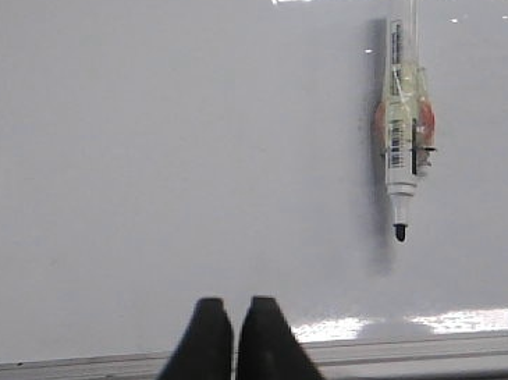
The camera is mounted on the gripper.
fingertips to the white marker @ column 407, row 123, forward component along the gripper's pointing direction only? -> The white marker @ column 407, row 123: 21 centimetres.
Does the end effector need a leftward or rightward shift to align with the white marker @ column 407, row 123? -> Confirmed: right.
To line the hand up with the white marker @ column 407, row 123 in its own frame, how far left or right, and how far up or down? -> Go 8 centimetres to the right and 3 centimetres down.
